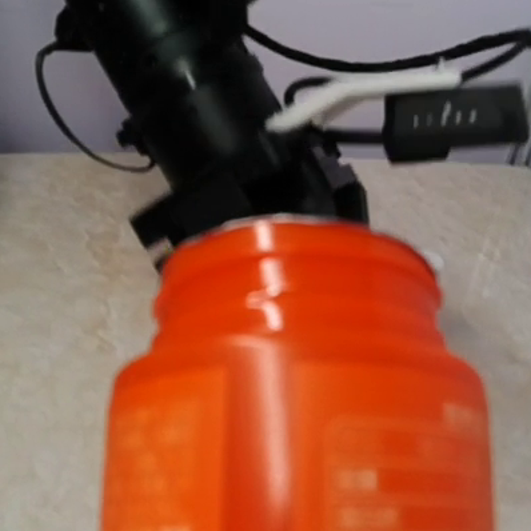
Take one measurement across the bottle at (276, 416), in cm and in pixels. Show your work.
Actual span ≈ 4.6 cm
Edge pixels: (110, 416), (487, 416)
Span in pixels = 487 - 110 = 377 px
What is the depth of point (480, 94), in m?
0.231
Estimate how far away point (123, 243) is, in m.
0.545
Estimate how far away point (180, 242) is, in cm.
23.7
